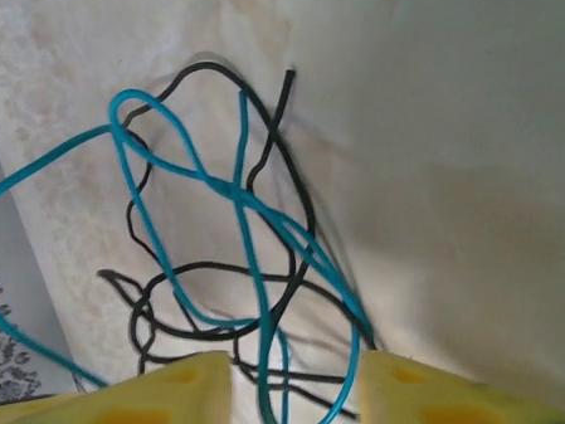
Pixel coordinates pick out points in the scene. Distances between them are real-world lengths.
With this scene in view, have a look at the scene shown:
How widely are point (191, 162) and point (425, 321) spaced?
0.088 meters

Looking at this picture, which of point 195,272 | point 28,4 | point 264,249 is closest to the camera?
point 264,249

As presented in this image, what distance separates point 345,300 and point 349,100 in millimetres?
46

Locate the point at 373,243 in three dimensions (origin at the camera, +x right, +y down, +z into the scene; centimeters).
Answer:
(1.9, 0.6, 10.2)

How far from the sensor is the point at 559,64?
6.1 cm

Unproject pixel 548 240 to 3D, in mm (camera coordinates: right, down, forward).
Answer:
(39, 4, 71)

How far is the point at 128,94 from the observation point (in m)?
0.169

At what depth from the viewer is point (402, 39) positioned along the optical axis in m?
0.079

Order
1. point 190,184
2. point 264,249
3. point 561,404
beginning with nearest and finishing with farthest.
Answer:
point 561,404 → point 264,249 → point 190,184

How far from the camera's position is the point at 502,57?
6.7 cm

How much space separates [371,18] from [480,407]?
6.3 centimetres

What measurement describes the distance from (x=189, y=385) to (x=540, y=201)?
59mm

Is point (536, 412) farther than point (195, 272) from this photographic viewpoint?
No

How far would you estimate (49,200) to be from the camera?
1.151 ft

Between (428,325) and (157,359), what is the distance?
0.194 metres

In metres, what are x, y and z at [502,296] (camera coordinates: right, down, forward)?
(0.036, 0.014, 0.081)

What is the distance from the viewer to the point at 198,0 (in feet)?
0.394

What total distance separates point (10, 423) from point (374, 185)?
10.1 cm

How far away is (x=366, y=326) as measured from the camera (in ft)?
0.366

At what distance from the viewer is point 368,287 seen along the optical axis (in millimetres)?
108

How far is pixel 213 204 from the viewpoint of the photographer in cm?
15.3

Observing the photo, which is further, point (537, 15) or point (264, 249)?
point (264, 249)

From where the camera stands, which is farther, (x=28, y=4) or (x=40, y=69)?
(x=40, y=69)
